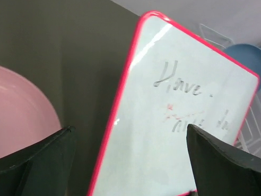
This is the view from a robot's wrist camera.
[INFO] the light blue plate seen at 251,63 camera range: 29 inches
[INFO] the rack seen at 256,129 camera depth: 33 inches
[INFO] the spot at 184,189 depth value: 17 inches
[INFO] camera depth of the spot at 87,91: 16 inches
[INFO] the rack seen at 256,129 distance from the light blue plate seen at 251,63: 11 inches
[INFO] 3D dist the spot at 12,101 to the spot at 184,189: 14 inches
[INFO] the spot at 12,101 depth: 11 inches
